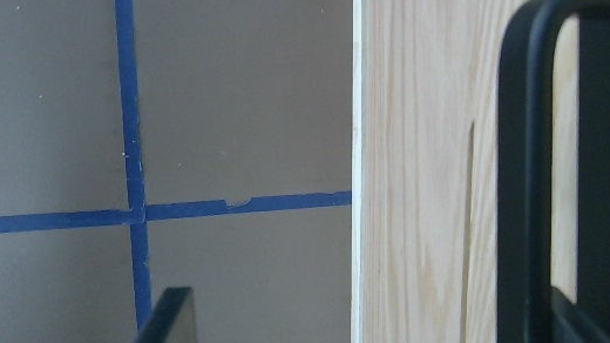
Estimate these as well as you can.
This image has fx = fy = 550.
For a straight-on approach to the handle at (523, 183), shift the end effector 3.7 centimeters right and 4.1 centimeters up.
